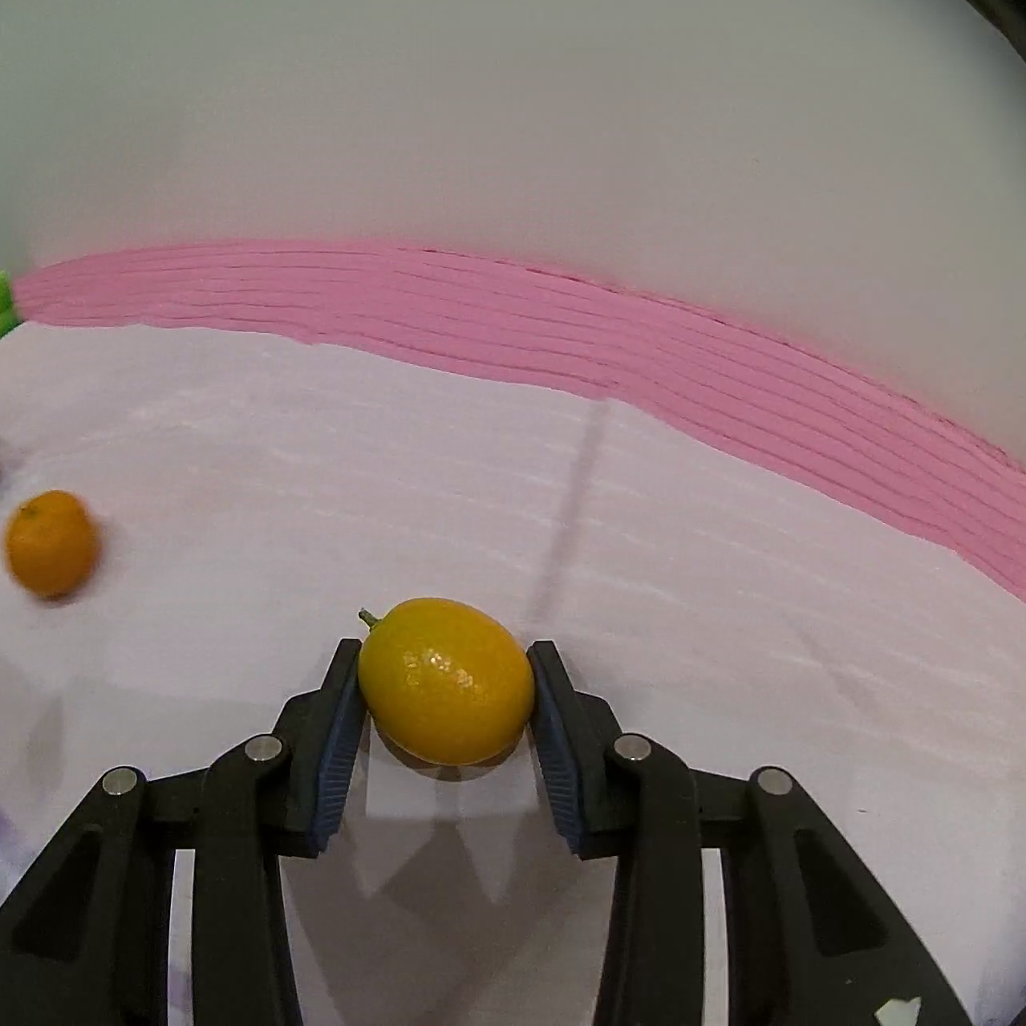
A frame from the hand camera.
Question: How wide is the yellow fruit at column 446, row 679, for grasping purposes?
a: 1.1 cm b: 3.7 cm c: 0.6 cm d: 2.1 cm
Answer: b

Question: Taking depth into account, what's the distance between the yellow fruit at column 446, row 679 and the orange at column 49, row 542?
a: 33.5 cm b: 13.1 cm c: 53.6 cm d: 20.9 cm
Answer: b

